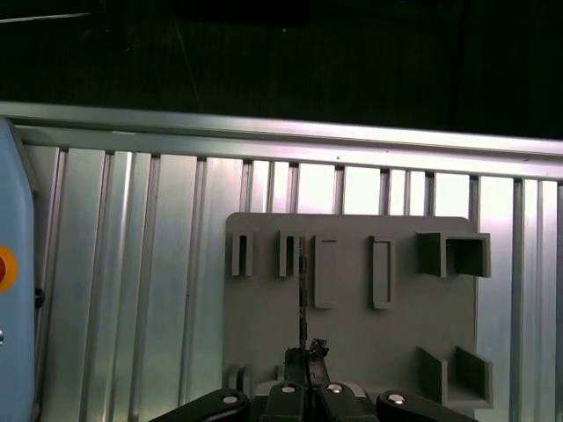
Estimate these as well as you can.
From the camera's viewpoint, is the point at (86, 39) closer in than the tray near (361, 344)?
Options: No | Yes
No

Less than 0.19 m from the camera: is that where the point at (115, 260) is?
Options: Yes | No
No

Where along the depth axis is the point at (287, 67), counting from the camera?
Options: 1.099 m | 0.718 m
1.099 m

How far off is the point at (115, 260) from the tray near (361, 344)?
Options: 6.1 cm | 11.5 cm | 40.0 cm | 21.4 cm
21.4 cm

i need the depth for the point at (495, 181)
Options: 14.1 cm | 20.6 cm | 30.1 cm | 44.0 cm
30.1 cm

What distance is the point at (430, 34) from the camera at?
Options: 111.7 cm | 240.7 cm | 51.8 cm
111.7 cm

